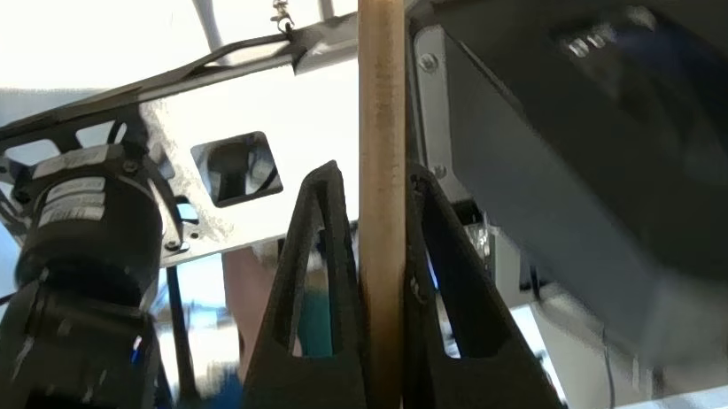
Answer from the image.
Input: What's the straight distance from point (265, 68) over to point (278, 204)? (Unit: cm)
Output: roughly 11.1 centimetres
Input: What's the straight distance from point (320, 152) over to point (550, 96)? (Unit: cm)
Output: roughly 16.4 centimetres
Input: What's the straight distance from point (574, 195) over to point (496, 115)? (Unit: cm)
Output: roughly 7.4 centimetres
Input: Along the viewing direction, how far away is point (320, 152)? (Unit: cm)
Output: roughly 40.1 centimetres
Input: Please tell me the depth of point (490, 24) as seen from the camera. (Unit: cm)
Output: roughly 34.8 centimetres
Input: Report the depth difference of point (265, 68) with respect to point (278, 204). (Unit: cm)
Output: roughly -7.1 centimetres
